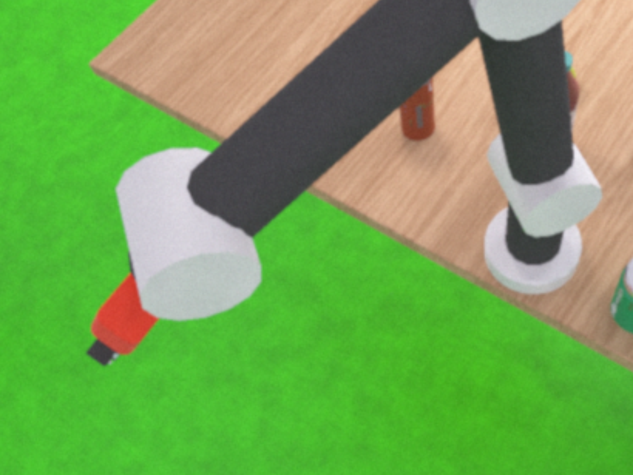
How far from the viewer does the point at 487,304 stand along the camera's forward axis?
199.8 cm

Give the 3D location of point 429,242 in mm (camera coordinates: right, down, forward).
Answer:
(164, 8, 1163)

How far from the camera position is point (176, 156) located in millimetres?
692

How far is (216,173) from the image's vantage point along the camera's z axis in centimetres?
66.5

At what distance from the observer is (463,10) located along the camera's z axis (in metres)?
0.627

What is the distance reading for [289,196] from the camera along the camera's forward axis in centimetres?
67.6

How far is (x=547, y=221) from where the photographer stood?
37.16 inches

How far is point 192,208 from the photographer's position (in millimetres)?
663

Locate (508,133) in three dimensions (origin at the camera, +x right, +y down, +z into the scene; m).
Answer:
(0.202, -0.110, 0.839)

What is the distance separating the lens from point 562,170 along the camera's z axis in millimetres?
893

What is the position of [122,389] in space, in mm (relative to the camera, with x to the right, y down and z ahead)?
(-472, 373, 2040)

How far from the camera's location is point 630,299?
0.980 m
